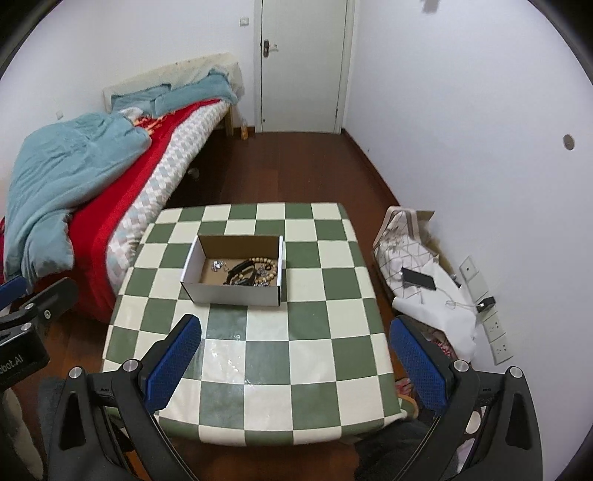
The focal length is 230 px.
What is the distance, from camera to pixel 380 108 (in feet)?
4.392

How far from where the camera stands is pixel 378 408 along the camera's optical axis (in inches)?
11.53

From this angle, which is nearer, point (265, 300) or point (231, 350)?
point (231, 350)

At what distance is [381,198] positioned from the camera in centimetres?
145.2

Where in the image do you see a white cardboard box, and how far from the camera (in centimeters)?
[230, 292], 38.2 centimeters

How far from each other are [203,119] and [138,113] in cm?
89.9

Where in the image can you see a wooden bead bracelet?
(268, 267)

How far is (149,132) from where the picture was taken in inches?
42.85

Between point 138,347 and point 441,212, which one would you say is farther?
point 441,212

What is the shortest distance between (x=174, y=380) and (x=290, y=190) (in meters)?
1.442

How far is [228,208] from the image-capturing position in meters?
0.608

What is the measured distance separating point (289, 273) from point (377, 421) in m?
0.334

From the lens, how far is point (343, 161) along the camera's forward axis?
178.4cm

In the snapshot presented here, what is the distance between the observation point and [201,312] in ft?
1.317

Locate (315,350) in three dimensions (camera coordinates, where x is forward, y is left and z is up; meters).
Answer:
(0.365, -0.034, -0.171)

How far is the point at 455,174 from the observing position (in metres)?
0.756

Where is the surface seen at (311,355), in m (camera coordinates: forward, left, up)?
(0.360, -0.027, -0.176)

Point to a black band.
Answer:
(241,273)

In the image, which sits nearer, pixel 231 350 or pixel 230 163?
pixel 231 350

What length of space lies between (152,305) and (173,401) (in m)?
0.203
